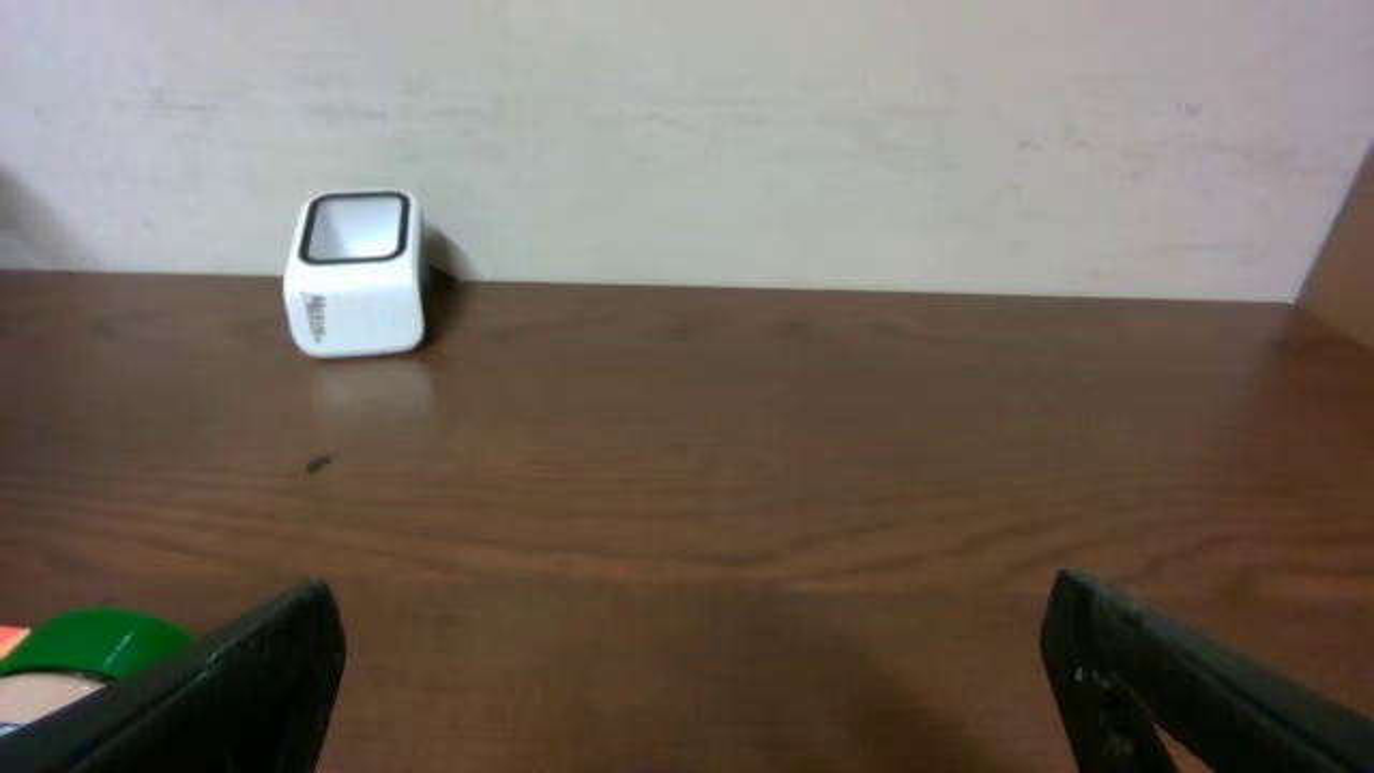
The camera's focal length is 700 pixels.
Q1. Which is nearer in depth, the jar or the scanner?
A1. the jar

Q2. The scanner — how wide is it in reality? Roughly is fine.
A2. about 9 cm

